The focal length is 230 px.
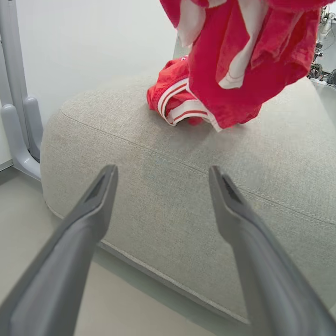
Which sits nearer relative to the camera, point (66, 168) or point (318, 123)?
point (66, 168)

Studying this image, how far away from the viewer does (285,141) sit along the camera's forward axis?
0.36 m

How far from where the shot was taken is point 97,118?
1.194ft

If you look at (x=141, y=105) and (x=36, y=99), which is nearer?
(x=141, y=105)

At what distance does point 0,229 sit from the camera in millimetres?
524

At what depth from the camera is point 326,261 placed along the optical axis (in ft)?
0.94

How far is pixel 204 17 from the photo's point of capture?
0.656 feet

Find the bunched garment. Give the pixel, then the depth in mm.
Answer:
[174,100], 318 mm

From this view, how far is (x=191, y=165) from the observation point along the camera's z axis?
0.32m

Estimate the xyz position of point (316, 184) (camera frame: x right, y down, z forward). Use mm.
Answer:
(195, 22, 307)

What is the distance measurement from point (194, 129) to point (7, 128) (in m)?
0.50

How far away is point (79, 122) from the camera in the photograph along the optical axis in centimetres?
36.6

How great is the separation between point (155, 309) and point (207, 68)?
460mm

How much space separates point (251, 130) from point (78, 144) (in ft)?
0.91

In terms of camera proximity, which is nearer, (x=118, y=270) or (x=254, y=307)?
(x=254, y=307)

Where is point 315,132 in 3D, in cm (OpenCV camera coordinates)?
(26.6, -6.6, 41.8)

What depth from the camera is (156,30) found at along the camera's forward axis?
3.459ft

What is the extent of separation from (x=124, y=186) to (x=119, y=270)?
268 millimetres
